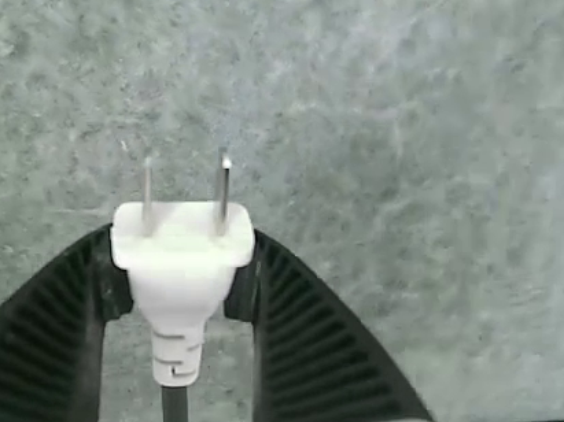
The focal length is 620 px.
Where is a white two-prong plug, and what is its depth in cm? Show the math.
Pixel: (181, 250)
Opposite edges: (131, 285), (254, 242)
Apparent size = sqrt((254 - 131)^2 + (285 - 242)^2) = 130 px
True size: about 2.5 cm
Distance = focal length * true size / apparent size = 620 * 2.5 / 130 = 11.9 cm
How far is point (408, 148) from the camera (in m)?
0.27
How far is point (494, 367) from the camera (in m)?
0.34
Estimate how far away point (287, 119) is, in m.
0.26
